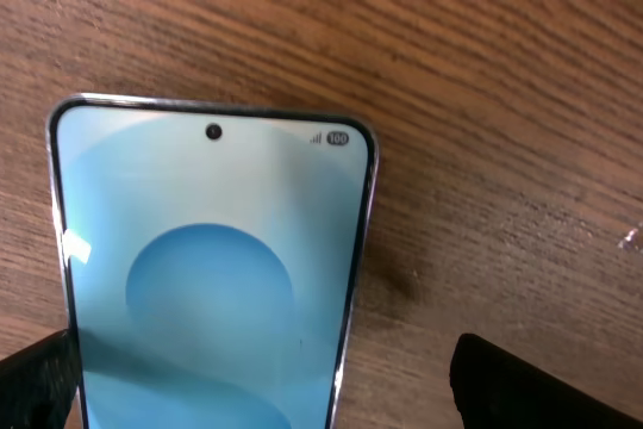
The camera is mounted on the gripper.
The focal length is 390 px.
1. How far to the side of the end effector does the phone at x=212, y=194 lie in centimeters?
Left: 1.3 centimetres.
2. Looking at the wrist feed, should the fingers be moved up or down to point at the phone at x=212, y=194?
Up.
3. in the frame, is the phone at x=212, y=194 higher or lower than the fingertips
Higher.
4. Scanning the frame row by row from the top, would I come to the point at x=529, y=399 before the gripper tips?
No.
